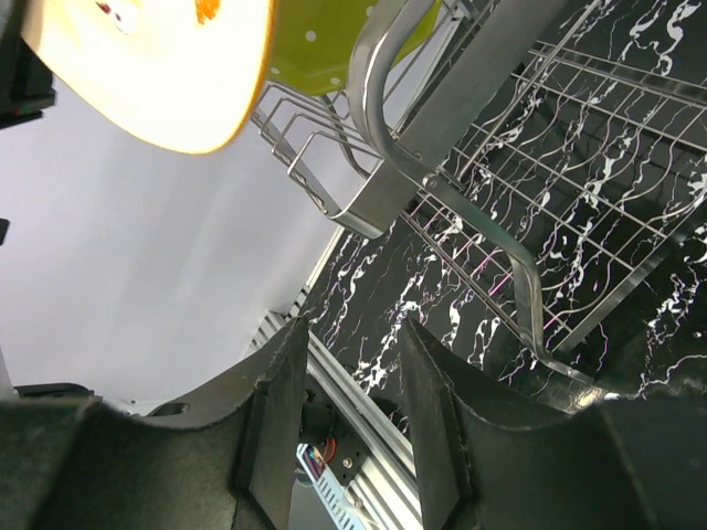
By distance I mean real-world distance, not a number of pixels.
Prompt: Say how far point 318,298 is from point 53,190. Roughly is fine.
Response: 45 cm

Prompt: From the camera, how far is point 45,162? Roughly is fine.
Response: 61 cm

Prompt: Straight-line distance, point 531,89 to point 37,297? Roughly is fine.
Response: 82 cm

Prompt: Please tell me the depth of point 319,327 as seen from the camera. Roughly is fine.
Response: 79 cm

